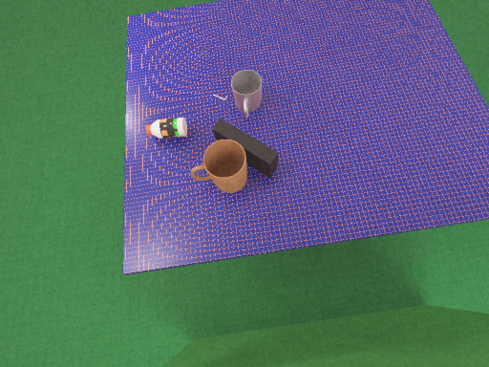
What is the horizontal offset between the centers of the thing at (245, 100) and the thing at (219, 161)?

Approximately 9.5 inches.

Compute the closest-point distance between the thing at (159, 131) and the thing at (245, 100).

Approximately 5.9 inches.

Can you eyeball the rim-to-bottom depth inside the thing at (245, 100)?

Approximately 3.0 inches.

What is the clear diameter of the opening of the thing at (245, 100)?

Approximately 3.1 inches.

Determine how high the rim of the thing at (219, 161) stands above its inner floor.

Approximately 4.5 inches.

